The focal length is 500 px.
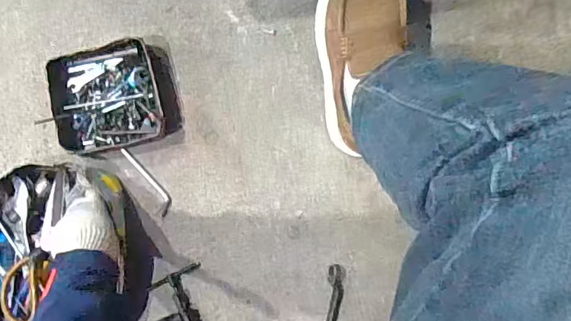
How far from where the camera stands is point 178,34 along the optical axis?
29.79 inches

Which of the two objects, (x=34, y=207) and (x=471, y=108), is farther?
(x=34, y=207)

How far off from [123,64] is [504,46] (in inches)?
21.65

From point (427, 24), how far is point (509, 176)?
556 millimetres

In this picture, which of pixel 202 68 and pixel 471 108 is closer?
pixel 471 108

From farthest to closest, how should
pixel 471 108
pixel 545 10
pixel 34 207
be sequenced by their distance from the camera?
pixel 545 10
pixel 34 207
pixel 471 108

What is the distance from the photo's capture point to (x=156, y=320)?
0.762m

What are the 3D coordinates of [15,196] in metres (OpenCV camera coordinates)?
(-0.411, 0.055, 0.709)

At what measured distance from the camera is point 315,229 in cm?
78.5

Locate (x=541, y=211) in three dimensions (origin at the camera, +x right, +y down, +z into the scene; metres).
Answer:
(0.122, 0.025, 0.279)

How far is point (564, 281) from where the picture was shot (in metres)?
0.270

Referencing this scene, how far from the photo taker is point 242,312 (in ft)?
2.567

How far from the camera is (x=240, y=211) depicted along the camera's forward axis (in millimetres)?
777

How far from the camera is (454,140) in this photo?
337 millimetres

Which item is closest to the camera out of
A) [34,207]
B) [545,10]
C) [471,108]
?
[471,108]

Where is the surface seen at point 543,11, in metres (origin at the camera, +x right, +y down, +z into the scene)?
(0.354, -0.212, 0.802)

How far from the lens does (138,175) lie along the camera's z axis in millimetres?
755

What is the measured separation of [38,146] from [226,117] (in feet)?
0.999

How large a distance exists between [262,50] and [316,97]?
0.351 feet

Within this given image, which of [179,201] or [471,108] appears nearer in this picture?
[471,108]

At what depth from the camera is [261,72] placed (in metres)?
0.770

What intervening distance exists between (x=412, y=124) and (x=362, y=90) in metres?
0.204

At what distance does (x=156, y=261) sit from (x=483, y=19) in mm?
599
